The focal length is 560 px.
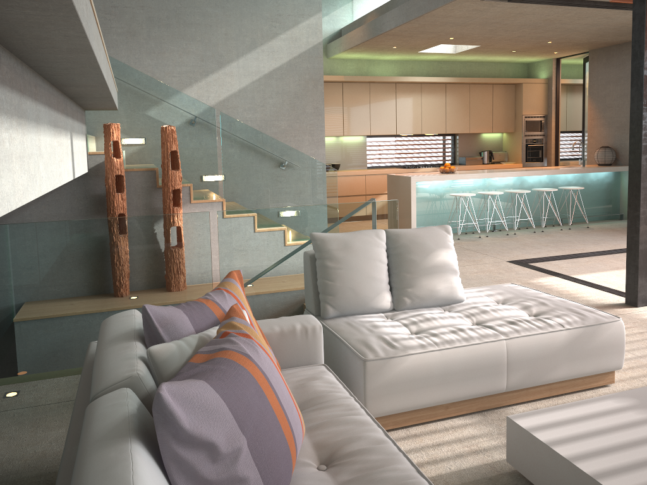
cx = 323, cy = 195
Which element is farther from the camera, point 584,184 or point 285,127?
point 584,184

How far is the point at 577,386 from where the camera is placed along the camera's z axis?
3068mm

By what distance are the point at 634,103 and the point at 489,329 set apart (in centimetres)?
268

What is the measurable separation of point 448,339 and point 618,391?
110cm

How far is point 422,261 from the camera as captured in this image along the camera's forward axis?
3411mm

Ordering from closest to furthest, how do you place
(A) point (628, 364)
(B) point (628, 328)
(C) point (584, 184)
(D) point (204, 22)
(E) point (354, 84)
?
1. (A) point (628, 364)
2. (B) point (628, 328)
3. (D) point (204, 22)
4. (C) point (584, 184)
5. (E) point (354, 84)

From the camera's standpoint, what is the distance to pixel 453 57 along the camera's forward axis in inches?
414

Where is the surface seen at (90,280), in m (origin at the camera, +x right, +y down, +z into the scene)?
(-1.45, 0.53, 3.49)

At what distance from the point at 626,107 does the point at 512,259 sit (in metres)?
4.62

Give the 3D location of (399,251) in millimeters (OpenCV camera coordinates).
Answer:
(463, 340, 3427)

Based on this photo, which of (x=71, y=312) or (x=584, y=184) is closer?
(x=71, y=312)

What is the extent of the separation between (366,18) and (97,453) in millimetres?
8773

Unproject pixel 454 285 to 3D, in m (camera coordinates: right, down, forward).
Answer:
(0.81, 0.56, 3.45)

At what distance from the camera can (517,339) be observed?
288 centimetres

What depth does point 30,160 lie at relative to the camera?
7.72 ft

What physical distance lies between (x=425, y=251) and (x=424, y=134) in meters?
7.96

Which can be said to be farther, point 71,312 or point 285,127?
point 285,127

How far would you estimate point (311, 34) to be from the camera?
24.1 ft

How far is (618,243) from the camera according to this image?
24.0 ft

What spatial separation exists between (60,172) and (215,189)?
2576 mm

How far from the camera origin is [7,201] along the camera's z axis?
1886mm

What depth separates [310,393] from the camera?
7.37 feet

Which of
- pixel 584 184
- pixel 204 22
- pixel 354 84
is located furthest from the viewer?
pixel 354 84
